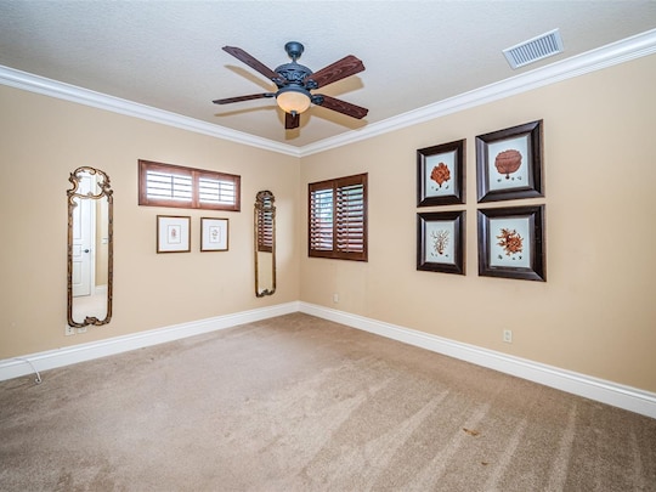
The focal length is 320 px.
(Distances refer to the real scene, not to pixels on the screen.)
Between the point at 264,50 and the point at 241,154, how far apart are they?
2.22 m

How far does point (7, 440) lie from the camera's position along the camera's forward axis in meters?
2.04

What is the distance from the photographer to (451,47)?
248 centimetres

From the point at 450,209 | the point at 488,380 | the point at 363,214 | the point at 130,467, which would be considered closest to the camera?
the point at 130,467

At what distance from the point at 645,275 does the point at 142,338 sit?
186 inches

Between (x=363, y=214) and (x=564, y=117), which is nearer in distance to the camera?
(x=564, y=117)

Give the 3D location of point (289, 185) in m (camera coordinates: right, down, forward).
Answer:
(-0.62, -0.98, 5.20)

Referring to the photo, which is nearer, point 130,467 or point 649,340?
point 130,467

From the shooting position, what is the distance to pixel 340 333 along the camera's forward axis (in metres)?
4.21

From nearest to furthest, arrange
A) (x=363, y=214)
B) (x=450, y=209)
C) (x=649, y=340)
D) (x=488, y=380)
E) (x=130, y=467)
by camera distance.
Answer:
(x=130, y=467) < (x=649, y=340) < (x=488, y=380) < (x=450, y=209) < (x=363, y=214)

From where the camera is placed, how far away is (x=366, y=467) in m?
1.82

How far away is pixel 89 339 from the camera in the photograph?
3.35 m

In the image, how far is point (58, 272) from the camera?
10.4ft

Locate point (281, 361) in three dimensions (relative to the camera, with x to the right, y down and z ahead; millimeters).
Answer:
(-480, 1187, 3311)

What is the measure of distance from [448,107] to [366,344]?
281 centimetres

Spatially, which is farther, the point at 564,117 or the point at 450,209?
the point at 450,209

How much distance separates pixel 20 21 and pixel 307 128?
276cm

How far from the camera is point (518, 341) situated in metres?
2.97

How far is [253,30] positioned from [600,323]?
11.3 feet

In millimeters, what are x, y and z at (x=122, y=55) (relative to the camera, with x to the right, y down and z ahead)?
(-1662, -1542, 2607)

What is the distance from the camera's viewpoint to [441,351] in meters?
3.51

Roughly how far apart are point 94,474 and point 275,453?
3.18 feet

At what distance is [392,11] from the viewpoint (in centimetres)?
209
